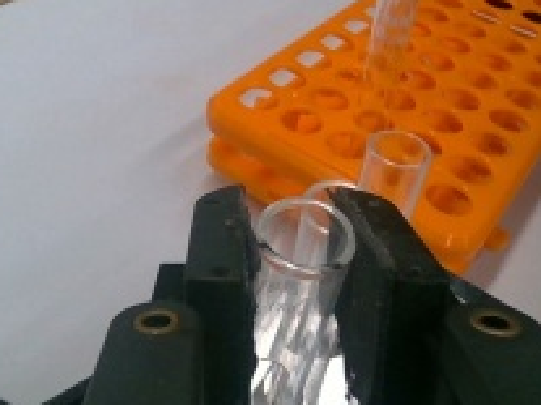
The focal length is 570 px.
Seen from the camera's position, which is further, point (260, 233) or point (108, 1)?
point (108, 1)

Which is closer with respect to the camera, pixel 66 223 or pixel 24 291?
pixel 24 291

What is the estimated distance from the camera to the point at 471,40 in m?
0.306

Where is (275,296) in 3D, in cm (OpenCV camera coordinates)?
(0.1, 1.6, 9.6)

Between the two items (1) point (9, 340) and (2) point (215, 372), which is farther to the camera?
(1) point (9, 340)

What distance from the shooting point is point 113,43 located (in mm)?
355

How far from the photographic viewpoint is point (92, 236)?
244 millimetres

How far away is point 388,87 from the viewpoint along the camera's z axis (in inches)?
10.09

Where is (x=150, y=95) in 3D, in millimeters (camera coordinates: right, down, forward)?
(-69, -61, 321)

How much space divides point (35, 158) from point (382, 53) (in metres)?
0.170

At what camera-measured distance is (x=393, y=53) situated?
0.233 meters

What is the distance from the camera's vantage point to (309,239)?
0.097m

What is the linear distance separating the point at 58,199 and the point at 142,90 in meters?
0.096

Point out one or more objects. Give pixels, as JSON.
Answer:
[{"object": "clear test tube", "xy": [301, 257]}]

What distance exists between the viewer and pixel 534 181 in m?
0.312

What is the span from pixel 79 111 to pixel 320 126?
5.51 inches

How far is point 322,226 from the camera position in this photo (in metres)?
0.098

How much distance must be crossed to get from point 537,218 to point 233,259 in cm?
24.9
